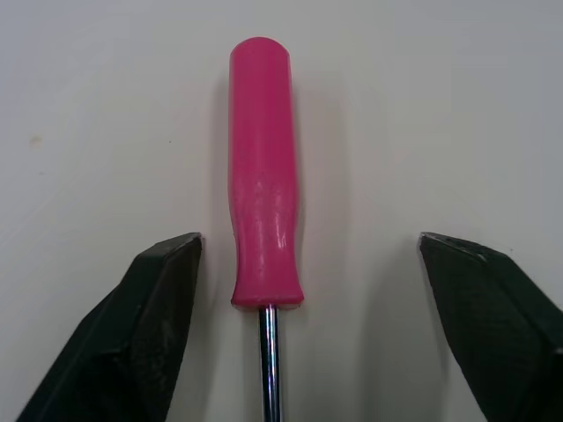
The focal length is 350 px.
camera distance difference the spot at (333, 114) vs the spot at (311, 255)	2 cm
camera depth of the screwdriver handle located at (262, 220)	9 cm
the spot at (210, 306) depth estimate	10 cm
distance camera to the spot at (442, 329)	10 cm
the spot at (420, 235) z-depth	11 cm
